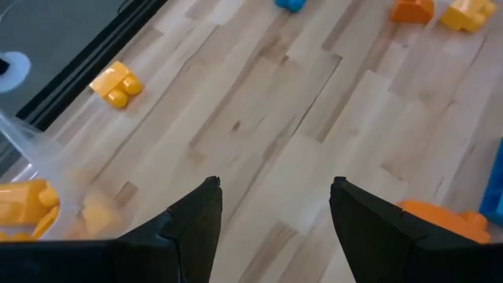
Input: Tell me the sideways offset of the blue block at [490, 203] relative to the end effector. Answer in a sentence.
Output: To be in line with the blue block at [490, 203], the fingertips should slide 29.0cm right.
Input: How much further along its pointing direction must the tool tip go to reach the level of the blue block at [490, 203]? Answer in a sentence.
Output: The approach-axis offset between the TCP and the blue block at [490, 203] is 18.0cm.
